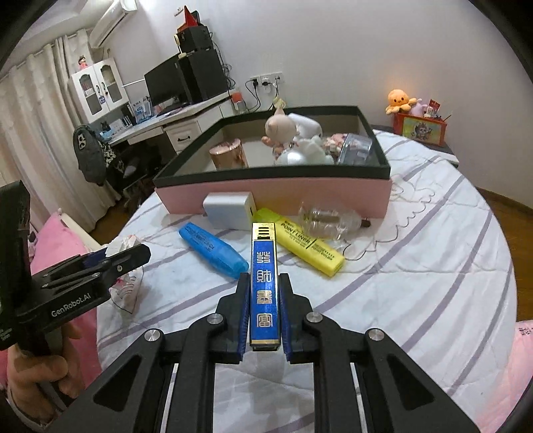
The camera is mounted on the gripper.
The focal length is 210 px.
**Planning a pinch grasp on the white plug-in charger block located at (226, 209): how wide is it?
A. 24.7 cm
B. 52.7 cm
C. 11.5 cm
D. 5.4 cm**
D

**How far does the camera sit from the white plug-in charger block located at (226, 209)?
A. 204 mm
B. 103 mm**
A

